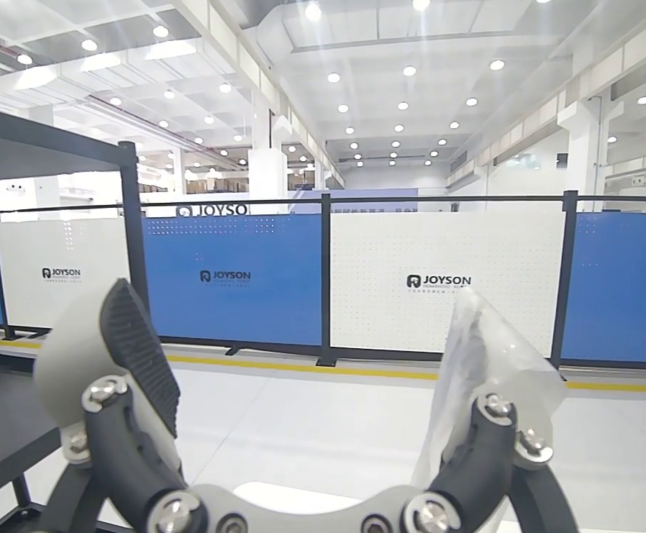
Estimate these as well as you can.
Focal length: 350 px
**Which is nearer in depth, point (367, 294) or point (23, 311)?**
point (367, 294)

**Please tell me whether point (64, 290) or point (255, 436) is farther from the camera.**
point (64, 290)

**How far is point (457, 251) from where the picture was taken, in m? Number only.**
2.21

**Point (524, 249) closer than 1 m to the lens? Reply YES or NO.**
NO

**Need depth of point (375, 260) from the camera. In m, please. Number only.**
2.29

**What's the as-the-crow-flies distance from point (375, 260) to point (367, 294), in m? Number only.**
0.24

